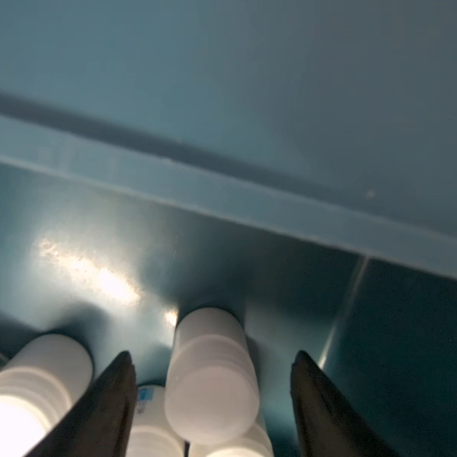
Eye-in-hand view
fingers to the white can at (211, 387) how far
Approx. 8 millimetres
